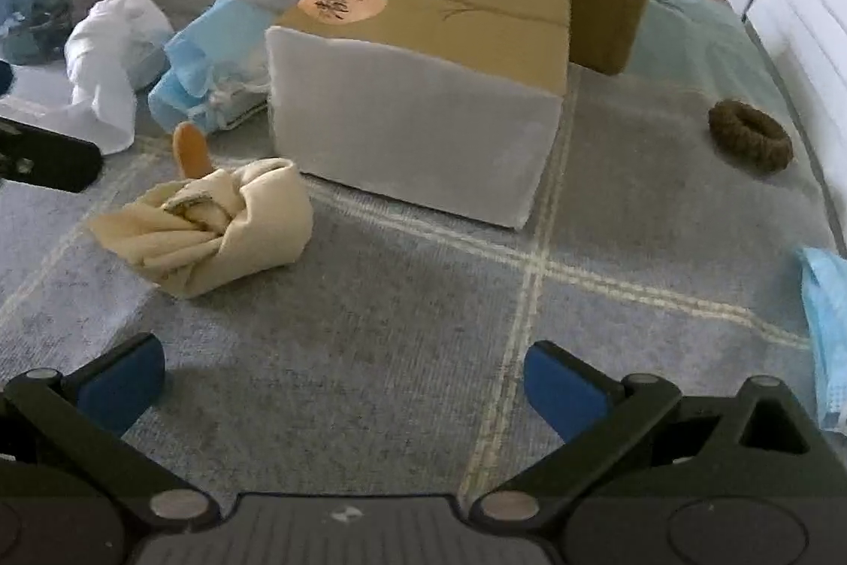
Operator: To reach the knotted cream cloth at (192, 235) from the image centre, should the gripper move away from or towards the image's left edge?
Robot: Towards.
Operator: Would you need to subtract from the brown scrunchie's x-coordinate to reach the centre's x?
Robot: Yes.
